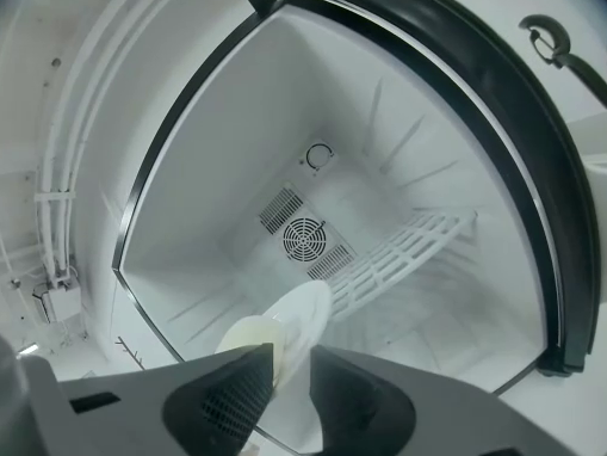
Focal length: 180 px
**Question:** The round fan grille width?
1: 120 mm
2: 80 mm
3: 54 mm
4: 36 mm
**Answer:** 2

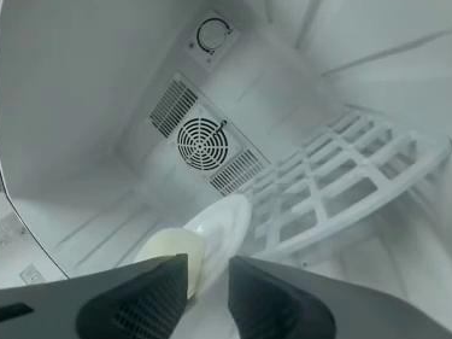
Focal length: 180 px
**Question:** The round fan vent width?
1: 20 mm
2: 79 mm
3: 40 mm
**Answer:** 2

